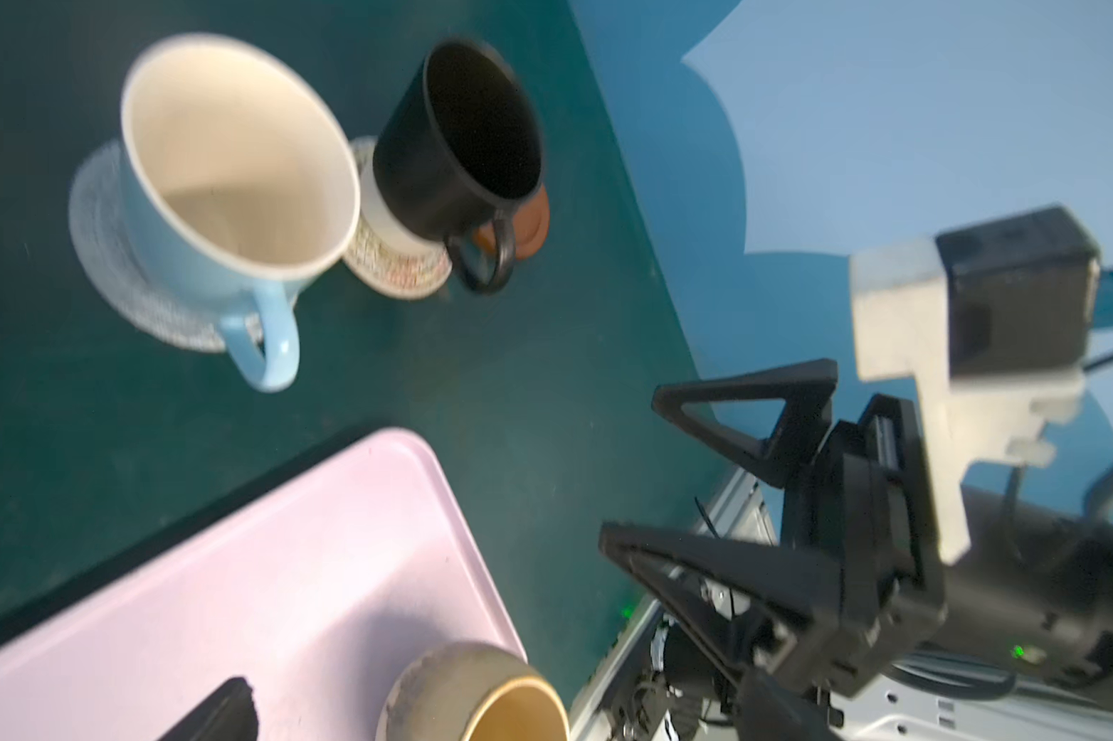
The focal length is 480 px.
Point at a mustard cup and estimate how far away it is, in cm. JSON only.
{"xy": [472, 723], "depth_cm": 23.8}
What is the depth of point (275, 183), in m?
0.24
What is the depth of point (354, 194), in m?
0.21
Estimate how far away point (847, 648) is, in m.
0.15
